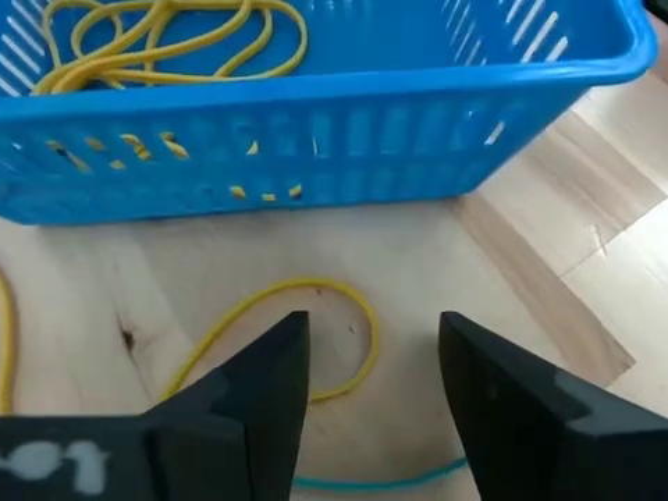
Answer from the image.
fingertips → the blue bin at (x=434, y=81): 2.4 in
